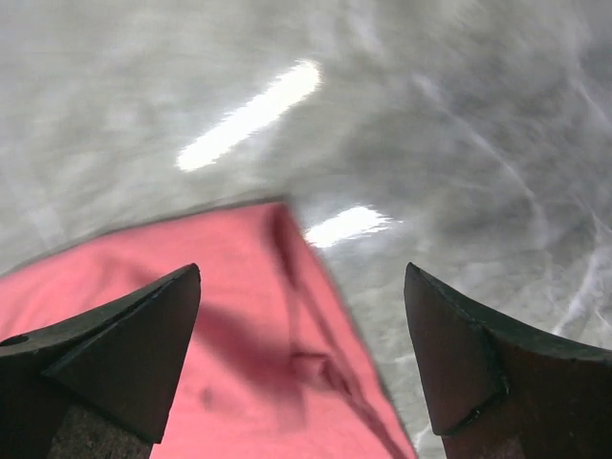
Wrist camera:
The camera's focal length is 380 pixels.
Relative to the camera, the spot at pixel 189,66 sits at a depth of 16 cm.
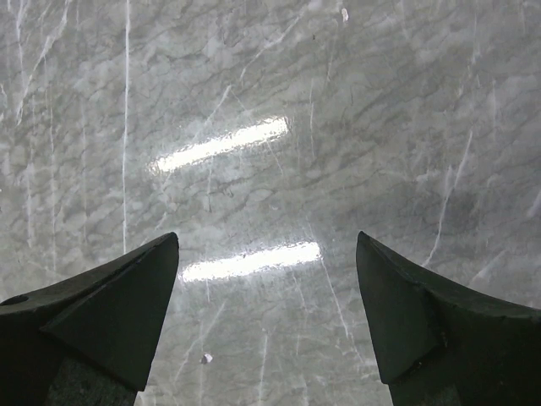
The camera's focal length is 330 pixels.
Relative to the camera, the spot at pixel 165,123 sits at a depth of 24 cm.
